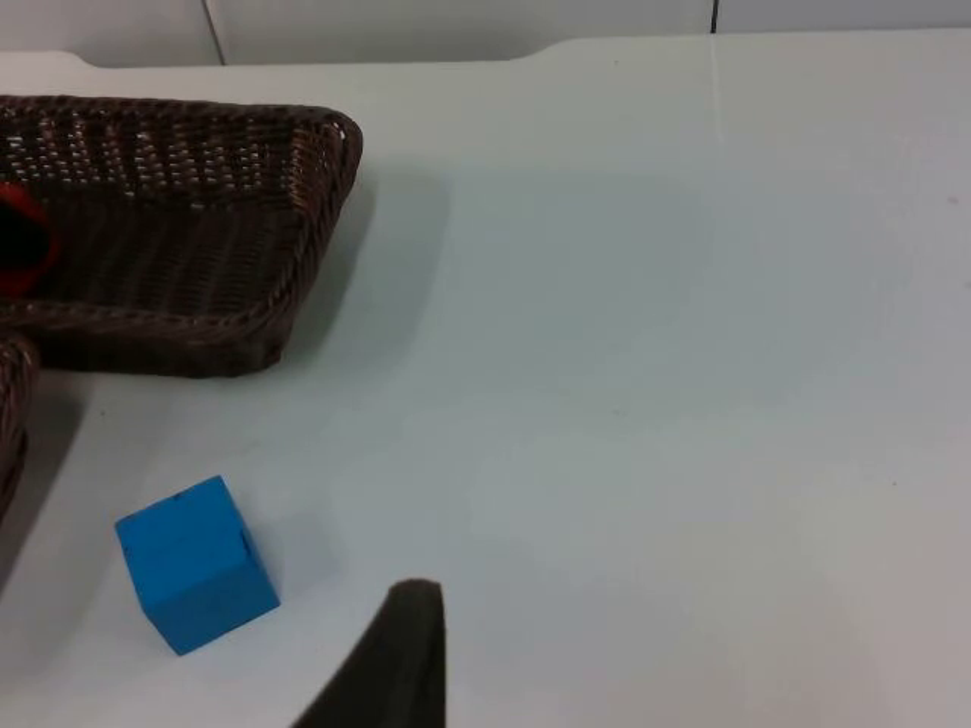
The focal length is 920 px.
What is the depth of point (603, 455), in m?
0.47
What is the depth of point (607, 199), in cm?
59.6
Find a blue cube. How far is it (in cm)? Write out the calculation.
Pixel: (197, 572)
Endpoints: (163, 501), (224, 631)
Size in the image = sqrt((224 - 163)^2 + (631 - 501)^2) = 144 px
True size ≈ 6.4 cm
Distance from the camera = focal length * true size / size in the image = 920 * 6.4 / 144 = 40.9 cm
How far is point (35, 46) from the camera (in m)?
0.77
